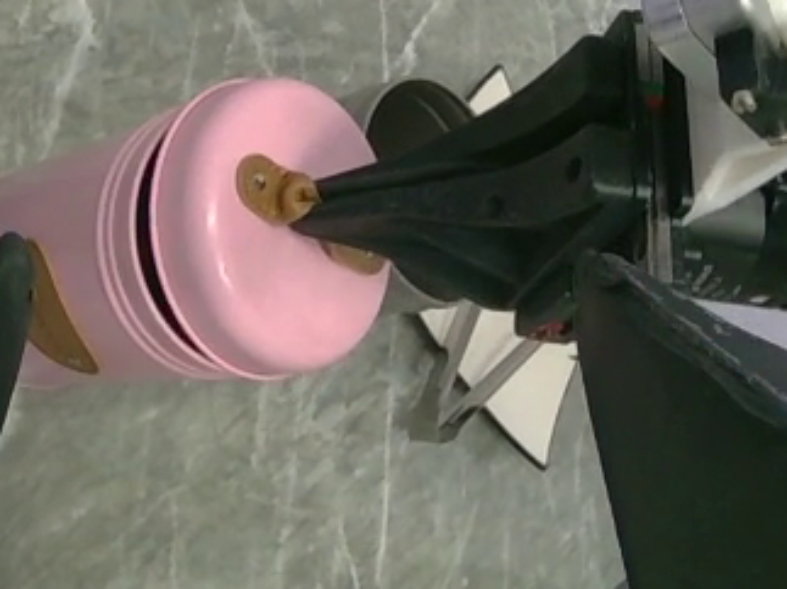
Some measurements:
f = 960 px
How far must the jaws travel forward to reach the level of the lid at (257,295), in centimetres? Just the number.
Answer: 8.2
Looking at the image, how far left or right of the fingertips is the lid at (257,295), in centimetres?
Answer: left 2.2
